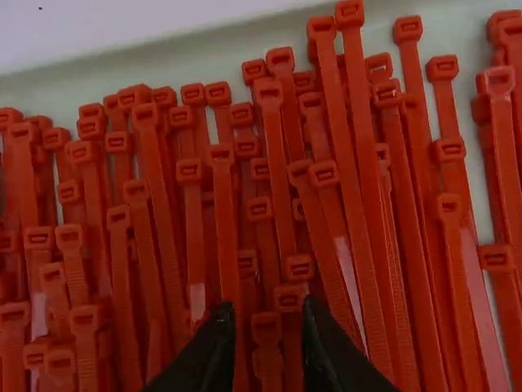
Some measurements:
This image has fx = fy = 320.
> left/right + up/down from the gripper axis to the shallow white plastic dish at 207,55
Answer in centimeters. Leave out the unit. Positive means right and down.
-2.4, -6.9
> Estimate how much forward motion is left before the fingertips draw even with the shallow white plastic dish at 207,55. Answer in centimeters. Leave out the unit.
6.6
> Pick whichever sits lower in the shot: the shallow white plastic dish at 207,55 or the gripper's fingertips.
the gripper's fingertips
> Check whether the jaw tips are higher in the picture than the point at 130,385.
yes
